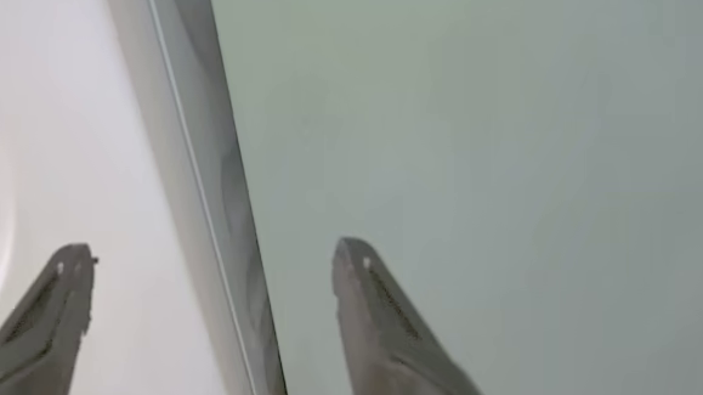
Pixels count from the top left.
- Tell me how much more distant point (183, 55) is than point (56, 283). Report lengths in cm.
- 16.9 cm behind.
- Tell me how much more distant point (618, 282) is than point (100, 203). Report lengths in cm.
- 5.8 cm behind.
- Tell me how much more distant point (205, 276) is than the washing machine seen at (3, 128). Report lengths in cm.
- 7.4 cm behind.
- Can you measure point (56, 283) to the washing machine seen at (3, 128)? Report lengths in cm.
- ~20.0 cm
